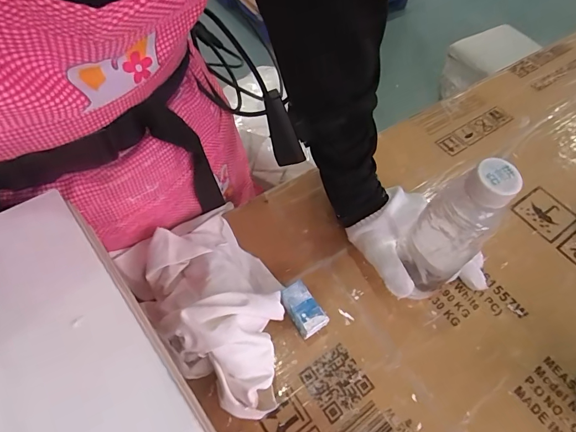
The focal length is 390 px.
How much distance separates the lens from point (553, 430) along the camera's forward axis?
0.329m

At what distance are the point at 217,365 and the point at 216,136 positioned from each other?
0.225 meters

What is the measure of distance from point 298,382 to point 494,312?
0.210 metres

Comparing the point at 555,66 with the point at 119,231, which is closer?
the point at 119,231

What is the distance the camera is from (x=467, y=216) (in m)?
0.275

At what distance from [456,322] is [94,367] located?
0.319m

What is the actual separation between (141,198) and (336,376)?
23.5 centimetres

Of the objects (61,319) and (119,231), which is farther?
(119,231)

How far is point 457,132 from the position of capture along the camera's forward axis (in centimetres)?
52.3

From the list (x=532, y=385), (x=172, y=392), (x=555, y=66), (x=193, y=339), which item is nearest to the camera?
(x=172, y=392)

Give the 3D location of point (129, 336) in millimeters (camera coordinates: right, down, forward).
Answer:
(-89, 68, 225)

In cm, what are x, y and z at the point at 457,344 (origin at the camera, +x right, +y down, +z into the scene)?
(16.4, 12.4, 36.8)

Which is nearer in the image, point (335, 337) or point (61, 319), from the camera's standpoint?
point (61, 319)

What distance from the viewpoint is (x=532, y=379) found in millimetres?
349

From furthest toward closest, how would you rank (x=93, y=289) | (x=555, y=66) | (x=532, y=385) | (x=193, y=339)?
(x=555, y=66)
(x=532, y=385)
(x=193, y=339)
(x=93, y=289)

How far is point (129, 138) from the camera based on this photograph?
31.6 centimetres

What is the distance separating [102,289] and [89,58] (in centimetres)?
13.0

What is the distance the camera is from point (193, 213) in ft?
1.401

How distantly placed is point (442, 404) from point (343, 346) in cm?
10.0

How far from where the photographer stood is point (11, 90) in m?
0.207

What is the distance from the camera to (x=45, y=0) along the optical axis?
15.0 cm

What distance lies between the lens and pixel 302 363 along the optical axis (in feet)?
1.182

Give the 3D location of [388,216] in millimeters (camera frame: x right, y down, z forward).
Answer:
(101, 0, 385)
